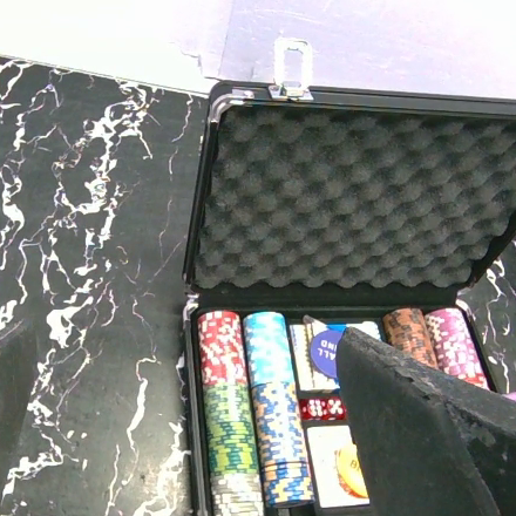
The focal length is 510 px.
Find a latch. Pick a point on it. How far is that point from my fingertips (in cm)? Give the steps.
Where the fingertips would meet: at (183, 337), depth ≈ 14.9 cm
Latch: at (285, 89), depth ≈ 32.8 cm
Forward = object depth - fingertip depth = 32.8 - 14.9 = 17.9 cm
Right of the fingertips ≈ 6.3 cm
Down from the fingertips ≈ -13.9 cm
Straight-line distance = √(forward² + right² + down²) = √(17.9² + 6.3² + (-13.9)²) = 23.5 cm
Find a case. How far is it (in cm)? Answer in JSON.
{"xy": [371, 190], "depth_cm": 41.1}
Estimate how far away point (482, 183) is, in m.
0.418
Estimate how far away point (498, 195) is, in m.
0.435
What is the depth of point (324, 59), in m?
0.617
